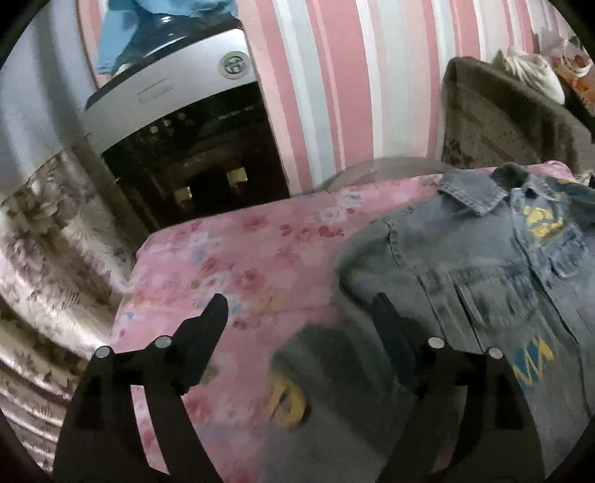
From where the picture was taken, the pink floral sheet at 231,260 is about 27.2 cm away.
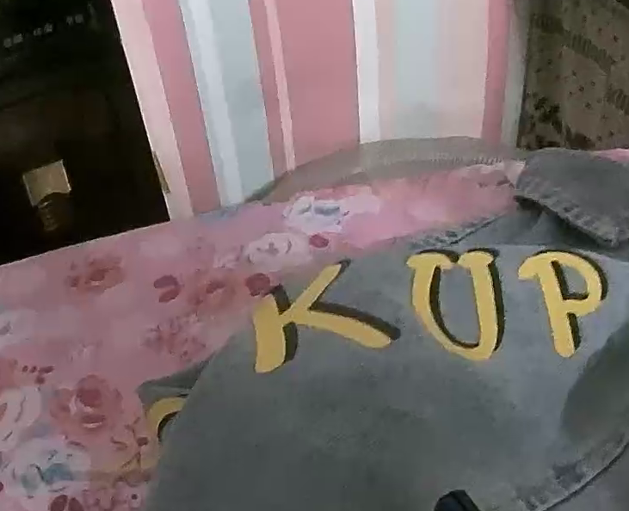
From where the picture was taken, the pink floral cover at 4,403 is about 21.4 cm away.
